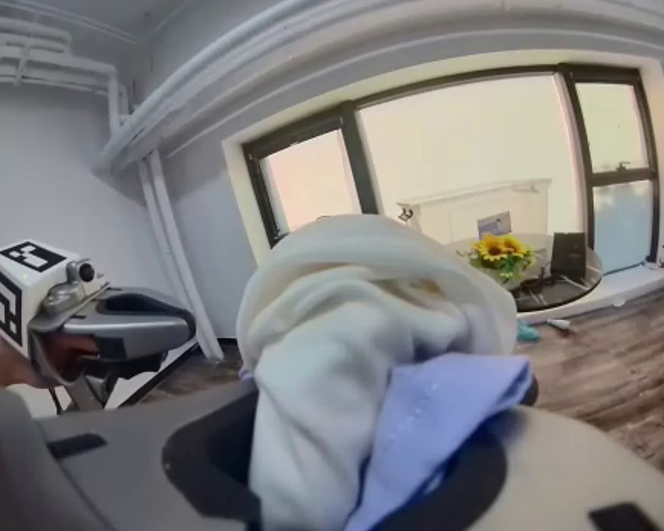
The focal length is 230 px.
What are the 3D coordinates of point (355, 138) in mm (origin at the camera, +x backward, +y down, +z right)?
(-1489, -891, 169)

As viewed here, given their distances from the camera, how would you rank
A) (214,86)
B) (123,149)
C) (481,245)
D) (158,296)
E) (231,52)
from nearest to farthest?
(158,296) → (481,245) → (231,52) → (214,86) → (123,149)

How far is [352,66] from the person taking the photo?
1128 millimetres

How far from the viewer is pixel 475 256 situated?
26.10 inches

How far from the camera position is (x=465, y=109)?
1.309 m

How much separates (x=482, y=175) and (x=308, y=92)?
1.328 meters

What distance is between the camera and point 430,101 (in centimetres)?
136.0

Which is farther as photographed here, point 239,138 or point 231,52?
point 239,138

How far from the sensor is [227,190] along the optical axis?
1.614 meters

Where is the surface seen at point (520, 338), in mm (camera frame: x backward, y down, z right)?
(-1263, 497, 1264)

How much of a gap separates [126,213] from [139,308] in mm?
2261

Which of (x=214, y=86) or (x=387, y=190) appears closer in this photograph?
(x=214, y=86)

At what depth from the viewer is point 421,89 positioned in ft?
4.263

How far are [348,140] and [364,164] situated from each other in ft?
0.706

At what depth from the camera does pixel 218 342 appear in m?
2.159

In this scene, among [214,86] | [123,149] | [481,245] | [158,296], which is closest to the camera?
[158,296]

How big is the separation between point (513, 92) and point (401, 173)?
41.82 inches

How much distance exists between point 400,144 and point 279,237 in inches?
47.86

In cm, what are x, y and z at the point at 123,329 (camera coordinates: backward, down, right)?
(-13.5, 5.0, -15.7)

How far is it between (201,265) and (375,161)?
5.658ft

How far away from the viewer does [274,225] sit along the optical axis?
6.281 feet

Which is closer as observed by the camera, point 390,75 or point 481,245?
point 481,245

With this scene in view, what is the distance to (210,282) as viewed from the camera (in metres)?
1.943
